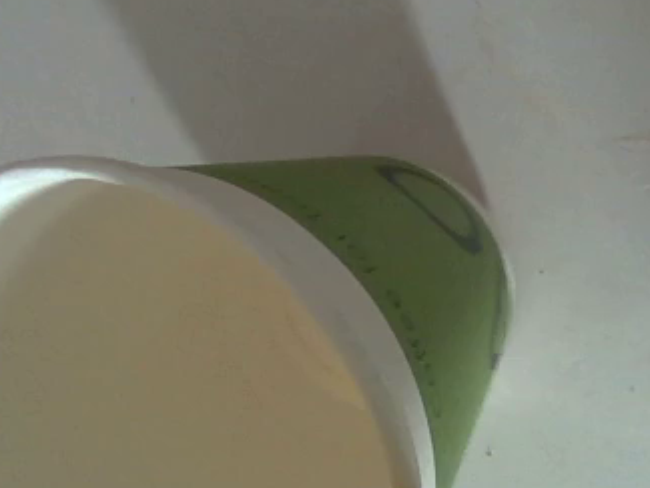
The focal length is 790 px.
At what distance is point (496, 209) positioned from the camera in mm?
190

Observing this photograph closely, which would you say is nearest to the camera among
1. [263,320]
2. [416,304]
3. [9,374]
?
[416,304]

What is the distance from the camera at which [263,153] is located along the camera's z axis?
0.686ft

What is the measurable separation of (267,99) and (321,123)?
0.62 inches

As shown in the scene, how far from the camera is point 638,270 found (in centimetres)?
18.1

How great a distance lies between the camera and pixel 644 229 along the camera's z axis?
0.585 ft

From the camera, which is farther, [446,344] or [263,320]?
[263,320]

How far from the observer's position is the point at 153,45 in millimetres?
213

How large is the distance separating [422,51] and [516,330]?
0.073 metres

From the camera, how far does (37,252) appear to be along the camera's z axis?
133mm

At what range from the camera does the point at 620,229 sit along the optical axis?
18.0 cm

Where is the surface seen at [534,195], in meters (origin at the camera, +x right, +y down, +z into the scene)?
(0.051, -0.012, 0.186)

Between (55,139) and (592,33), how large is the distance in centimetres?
14.9

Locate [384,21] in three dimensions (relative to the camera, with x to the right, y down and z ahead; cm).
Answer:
(1.4, -5.3, 18.9)

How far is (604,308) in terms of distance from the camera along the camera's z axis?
0.186 metres

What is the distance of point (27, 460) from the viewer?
0.138 m

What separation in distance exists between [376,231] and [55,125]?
0.471 feet

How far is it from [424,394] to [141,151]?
0.143 metres

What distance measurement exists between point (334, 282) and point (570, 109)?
10.5cm

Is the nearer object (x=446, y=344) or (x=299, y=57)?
(x=446, y=344)

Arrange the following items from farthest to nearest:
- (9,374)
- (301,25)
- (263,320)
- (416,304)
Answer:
1. (301,25)
2. (263,320)
3. (9,374)
4. (416,304)

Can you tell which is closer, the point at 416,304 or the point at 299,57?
the point at 416,304

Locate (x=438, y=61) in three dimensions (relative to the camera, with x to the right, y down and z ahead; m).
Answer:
(0.027, -0.043, 0.186)
